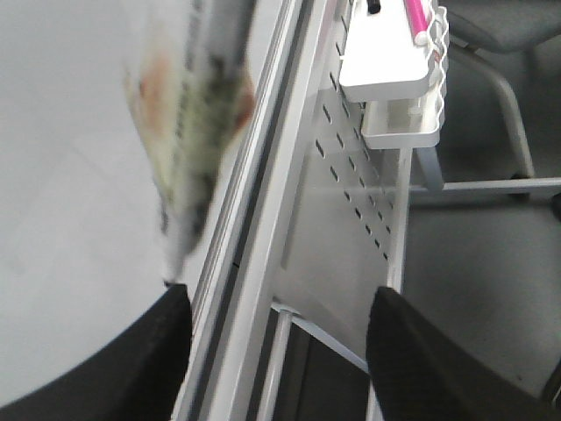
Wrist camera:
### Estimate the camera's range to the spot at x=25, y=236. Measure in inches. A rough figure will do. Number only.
6

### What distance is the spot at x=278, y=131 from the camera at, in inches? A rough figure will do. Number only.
12

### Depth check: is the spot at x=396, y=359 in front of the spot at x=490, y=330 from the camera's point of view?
yes

